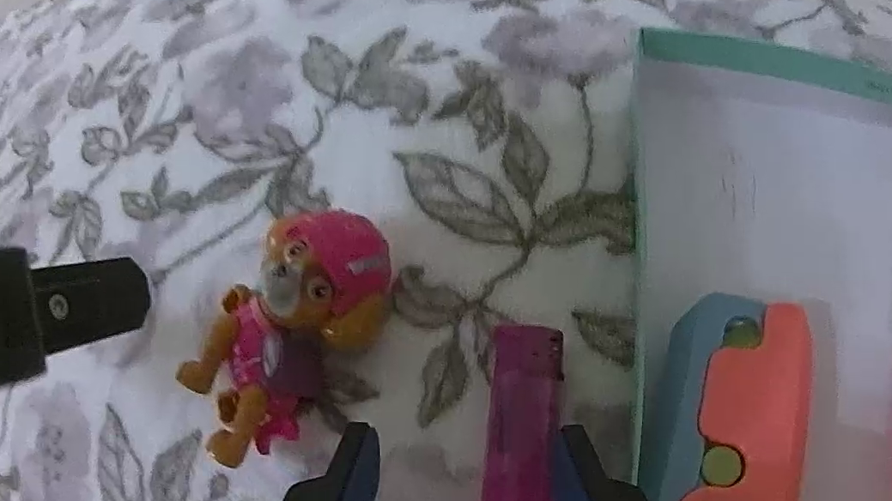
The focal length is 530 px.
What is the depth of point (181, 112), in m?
0.23
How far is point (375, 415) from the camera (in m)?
0.16
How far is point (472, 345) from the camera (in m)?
0.16
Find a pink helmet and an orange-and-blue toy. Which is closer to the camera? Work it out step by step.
Pink helmet: at (352, 249), depth ≈ 14.8 cm
Orange-and-blue toy: at (724, 446), depth ≈ 11.2 cm
Comparison: 11.2 < 14.8
Answer: orange-and-blue toy
